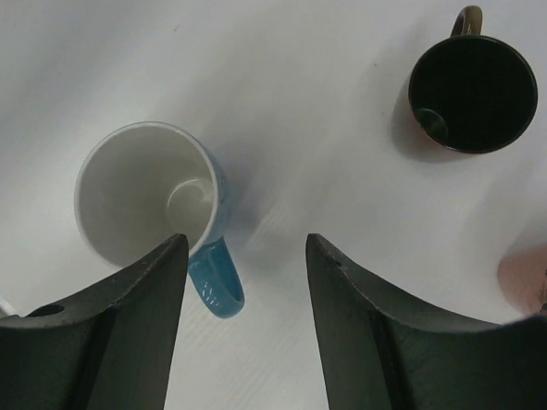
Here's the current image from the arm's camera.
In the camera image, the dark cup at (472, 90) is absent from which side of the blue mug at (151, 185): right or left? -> left
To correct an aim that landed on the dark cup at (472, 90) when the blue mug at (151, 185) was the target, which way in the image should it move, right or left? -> left
